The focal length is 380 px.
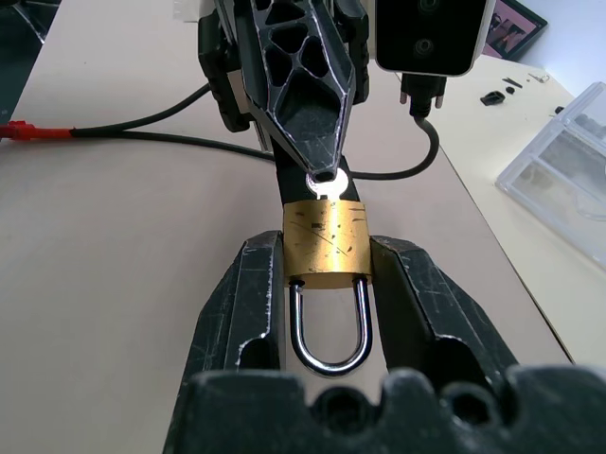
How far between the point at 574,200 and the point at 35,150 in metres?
0.435

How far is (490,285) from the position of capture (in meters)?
0.288

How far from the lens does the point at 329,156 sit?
0.092 m

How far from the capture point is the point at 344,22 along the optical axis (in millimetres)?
125

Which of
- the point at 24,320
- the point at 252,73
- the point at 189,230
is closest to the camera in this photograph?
the point at 252,73

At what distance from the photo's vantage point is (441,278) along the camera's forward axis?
0.238 feet

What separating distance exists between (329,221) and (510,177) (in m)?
0.339

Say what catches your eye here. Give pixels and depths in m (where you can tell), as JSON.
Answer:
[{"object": "padlock", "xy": [326, 241], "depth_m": 0.095}, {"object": "key", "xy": [324, 188]}]

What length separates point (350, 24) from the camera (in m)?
0.125

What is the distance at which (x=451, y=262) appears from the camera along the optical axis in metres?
0.290

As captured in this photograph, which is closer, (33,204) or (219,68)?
(219,68)

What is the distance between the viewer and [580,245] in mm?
349

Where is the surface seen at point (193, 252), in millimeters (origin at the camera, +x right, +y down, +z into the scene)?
(-65, 17, 229)

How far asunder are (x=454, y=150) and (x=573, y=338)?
0.212 metres

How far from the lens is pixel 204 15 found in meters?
0.135

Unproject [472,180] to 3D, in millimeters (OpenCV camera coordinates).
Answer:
(173, -45, 378)

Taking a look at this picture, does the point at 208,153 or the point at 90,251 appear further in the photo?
the point at 208,153

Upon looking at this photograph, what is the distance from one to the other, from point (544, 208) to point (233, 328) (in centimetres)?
38.6
